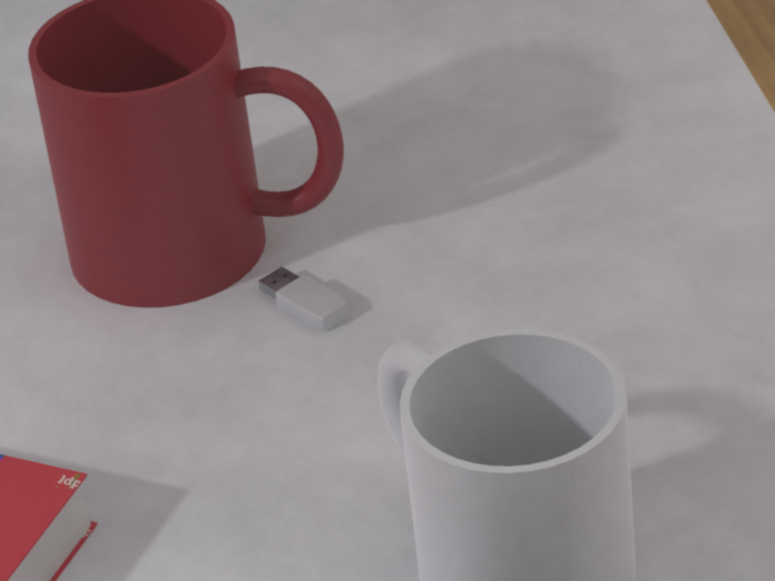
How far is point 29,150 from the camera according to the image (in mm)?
1116

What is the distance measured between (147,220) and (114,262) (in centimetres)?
2.6

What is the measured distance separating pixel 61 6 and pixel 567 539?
47.6 cm

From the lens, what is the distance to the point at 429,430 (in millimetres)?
863

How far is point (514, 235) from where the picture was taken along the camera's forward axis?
1.036m

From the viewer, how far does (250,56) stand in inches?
45.59

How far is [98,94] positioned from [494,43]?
237 mm

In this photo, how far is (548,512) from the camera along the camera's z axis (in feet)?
2.681

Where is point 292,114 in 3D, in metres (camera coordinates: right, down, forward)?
(-0.039, -0.073, 1.119)

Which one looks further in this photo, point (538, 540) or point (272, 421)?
point (272, 421)

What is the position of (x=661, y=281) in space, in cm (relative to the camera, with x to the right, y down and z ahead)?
(10.2, -0.3, 100.4)

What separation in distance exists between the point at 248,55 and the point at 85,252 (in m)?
0.174

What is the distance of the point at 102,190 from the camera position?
3.253 ft

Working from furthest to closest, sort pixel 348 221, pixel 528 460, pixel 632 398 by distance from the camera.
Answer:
pixel 348 221 > pixel 632 398 > pixel 528 460

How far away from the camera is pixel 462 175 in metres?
1.072

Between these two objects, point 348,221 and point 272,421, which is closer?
point 272,421

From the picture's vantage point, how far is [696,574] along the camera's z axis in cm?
87.7

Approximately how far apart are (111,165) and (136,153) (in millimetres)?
12

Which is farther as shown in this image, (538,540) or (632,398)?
(632,398)

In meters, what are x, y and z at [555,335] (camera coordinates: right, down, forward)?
(0.053, 0.014, 0.857)

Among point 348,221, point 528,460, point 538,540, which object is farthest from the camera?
point 348,221

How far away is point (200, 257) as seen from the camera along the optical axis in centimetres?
101.2

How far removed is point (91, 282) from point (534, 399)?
0.734 feet
